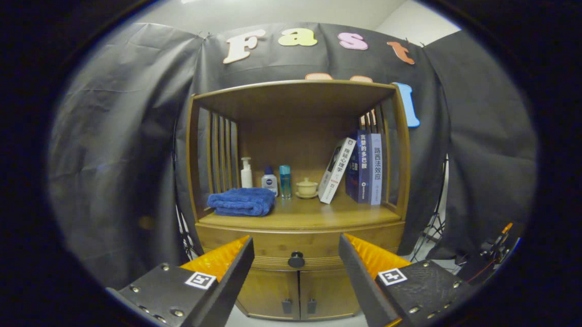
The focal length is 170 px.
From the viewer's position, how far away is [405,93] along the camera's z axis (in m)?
0.711

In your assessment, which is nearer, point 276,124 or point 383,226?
point 383,226

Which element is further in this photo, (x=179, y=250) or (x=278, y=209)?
(x=179, y=250)

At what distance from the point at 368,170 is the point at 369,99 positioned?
0.257 meters

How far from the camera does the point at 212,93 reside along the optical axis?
0.378 m

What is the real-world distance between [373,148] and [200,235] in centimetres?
57.6

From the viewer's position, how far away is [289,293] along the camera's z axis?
343 mm

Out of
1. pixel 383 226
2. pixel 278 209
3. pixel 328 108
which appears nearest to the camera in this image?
pixel 383 226

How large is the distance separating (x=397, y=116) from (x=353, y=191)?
0.333m

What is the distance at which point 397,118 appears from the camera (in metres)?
0.352

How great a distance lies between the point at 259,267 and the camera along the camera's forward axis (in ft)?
1.128

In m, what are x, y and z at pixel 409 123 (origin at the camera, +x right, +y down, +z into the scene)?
(0.634, -0.262, 0.714)

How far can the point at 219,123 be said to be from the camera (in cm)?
53.0

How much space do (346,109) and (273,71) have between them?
0.489 meters

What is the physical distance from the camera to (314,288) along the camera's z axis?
33.5 centimetres

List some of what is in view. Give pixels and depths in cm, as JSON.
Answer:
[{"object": "wooden cabinet", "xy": [300, 224], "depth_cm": 37.1}]

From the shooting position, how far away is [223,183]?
0.565m

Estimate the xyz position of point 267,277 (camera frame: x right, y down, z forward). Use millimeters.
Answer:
(-67, 348, 343)
